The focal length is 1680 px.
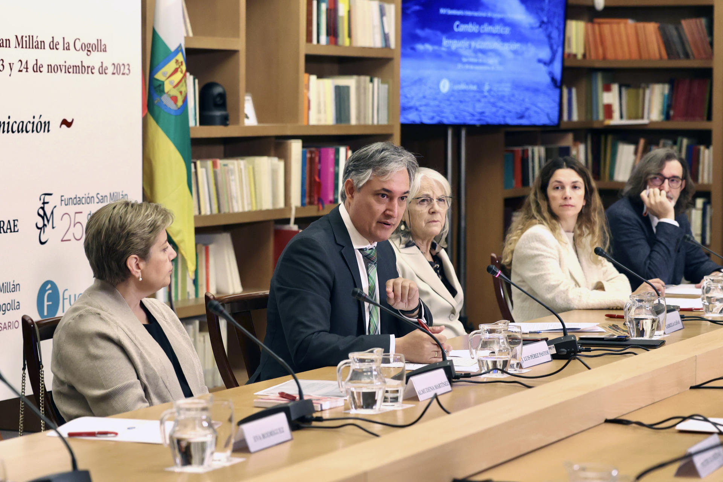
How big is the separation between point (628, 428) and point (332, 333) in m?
1.50

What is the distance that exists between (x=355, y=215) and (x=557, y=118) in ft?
21.9

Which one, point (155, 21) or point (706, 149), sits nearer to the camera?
point (155, 21)

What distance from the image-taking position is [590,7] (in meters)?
12.4

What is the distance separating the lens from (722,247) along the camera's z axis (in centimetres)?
1133

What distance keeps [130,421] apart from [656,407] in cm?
110

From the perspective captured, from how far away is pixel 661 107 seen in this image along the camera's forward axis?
39.3ft

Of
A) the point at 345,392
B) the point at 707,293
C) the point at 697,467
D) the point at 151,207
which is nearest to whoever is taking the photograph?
the point at 697,467

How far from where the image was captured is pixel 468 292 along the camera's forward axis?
38.7 ft

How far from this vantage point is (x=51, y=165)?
19.4 feet

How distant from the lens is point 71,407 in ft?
13.3

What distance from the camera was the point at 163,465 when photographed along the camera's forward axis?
8.76ft

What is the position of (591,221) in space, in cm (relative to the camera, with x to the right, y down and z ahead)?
(98, -8, 718)

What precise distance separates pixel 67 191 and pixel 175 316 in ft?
4.62

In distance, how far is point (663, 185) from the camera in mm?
8143

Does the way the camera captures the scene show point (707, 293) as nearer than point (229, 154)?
Yes

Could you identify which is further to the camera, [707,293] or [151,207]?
[707,293]

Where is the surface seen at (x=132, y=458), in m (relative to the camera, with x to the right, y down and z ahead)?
(-0.38, 0.36, 2.77)

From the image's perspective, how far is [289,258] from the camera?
4542 mm

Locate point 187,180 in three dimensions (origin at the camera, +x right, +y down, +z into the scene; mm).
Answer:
(-725, -253, 7007)

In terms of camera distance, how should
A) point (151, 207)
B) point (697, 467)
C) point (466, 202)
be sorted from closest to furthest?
point (697, 467), point (151, 207), point (466, 202)

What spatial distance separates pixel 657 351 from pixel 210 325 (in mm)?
1389

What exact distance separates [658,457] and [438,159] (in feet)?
28.1
